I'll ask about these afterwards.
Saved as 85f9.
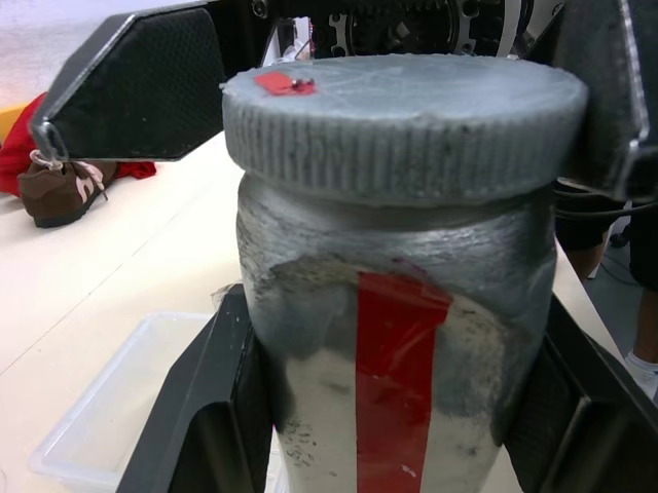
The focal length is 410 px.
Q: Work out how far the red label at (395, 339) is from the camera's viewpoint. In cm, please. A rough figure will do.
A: 6cm
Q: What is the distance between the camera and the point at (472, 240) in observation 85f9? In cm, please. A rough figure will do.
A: 5cm
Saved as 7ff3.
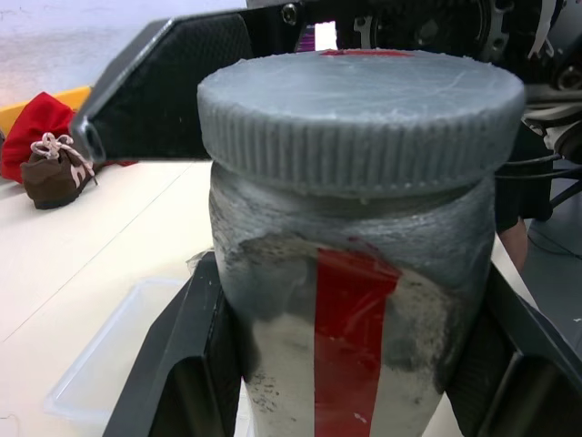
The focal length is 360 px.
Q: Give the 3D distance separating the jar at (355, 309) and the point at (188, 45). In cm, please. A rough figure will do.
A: 5cm
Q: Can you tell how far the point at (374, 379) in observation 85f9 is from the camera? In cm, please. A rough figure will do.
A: 6cm
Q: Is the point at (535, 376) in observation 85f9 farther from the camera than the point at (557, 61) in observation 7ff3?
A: No
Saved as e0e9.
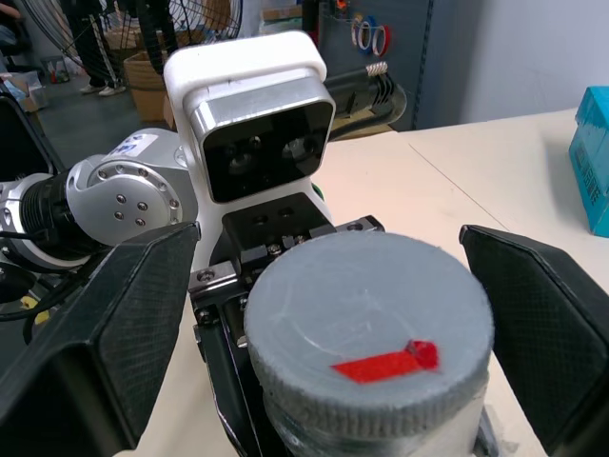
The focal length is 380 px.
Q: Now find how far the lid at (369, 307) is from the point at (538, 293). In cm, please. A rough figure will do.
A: 3cm
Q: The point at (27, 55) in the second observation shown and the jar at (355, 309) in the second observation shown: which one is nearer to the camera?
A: The jar at (355, 309) in the second observation shown
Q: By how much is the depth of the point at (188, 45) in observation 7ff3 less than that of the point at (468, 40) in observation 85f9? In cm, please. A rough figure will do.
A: 5cm
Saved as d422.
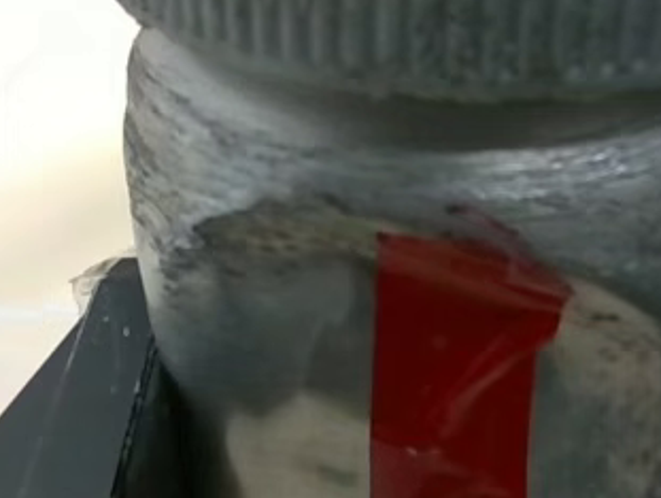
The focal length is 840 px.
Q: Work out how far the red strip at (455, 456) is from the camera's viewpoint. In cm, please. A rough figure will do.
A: 6cm
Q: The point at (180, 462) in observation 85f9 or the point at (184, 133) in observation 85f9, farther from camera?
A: The point at (184, 133) in observation 85f9
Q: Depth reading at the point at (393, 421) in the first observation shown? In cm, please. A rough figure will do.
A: 6cm
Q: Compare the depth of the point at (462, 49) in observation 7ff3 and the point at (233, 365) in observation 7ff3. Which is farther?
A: The point at (462, 49) in observation 7ff3
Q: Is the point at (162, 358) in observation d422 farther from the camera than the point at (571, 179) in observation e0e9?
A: No
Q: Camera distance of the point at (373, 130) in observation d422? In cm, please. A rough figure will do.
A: 5cm
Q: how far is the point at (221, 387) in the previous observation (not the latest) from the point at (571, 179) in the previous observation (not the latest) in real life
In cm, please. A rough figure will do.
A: 53cm
